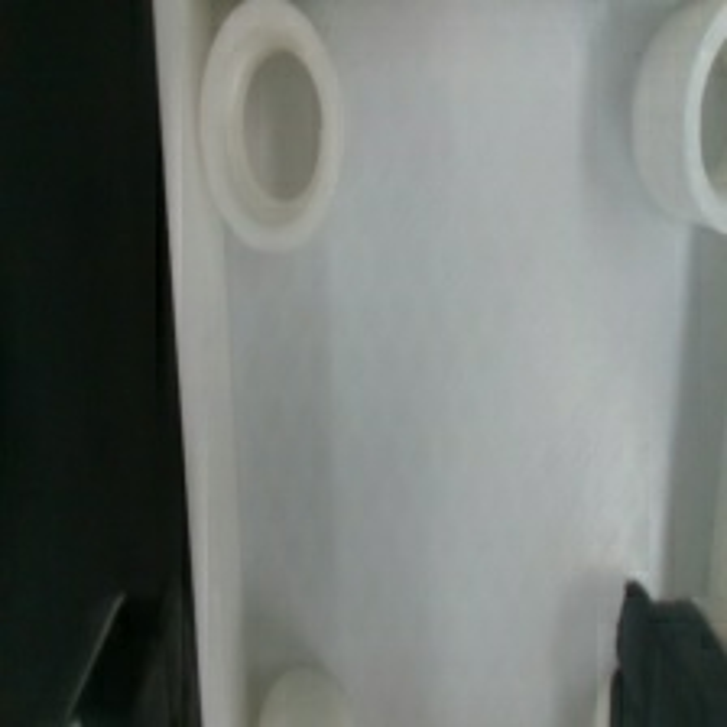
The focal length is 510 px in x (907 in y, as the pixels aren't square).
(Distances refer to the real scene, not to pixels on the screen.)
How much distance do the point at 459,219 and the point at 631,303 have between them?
0.054 metres

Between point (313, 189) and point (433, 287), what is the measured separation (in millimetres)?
43

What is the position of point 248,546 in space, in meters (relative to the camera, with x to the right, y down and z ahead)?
(-0.039, 0.034, 0.164)

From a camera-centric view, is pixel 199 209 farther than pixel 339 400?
No

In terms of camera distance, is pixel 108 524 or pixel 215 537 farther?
pixel 108 524

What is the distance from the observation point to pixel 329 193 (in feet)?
0.421

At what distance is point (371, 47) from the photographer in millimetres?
144

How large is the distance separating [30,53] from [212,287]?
0.209ft

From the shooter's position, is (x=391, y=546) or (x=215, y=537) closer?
(x=215, y=537)

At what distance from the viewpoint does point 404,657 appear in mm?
169

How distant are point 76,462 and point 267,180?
0.079 m

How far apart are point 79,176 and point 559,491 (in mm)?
154

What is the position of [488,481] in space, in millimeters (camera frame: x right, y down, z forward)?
(38, 22, 162)

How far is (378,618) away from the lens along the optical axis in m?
0.167

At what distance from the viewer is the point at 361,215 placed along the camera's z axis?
151 millimetres

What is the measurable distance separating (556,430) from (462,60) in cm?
7.0

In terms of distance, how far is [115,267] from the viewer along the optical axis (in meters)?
0.153

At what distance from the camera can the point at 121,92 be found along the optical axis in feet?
0.478

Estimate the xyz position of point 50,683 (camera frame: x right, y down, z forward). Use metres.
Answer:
(-0.107, 0.062, 0.172)

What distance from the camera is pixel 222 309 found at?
14.9 cm

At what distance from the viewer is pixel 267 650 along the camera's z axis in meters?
0.169
